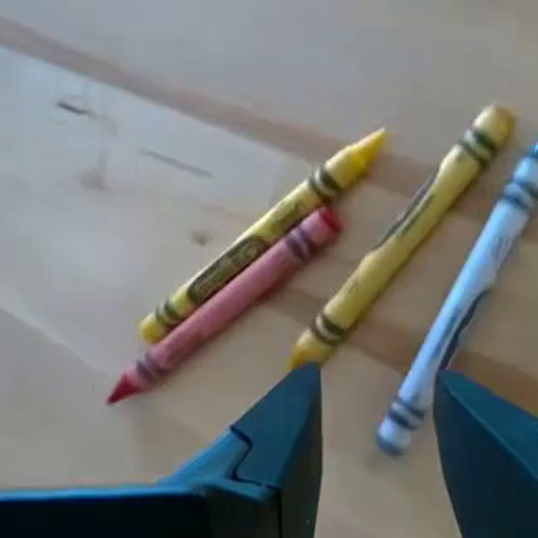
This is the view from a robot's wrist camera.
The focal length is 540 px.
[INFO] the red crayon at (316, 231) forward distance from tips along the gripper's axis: 0.047 meters
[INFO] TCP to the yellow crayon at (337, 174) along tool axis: 0.052 meters
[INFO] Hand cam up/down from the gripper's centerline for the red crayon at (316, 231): Up
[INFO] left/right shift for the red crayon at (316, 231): Left by 0.018 meters
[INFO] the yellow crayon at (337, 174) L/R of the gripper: Left
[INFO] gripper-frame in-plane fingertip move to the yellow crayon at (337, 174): Left by 0.012 meters / up by 0.036 meters
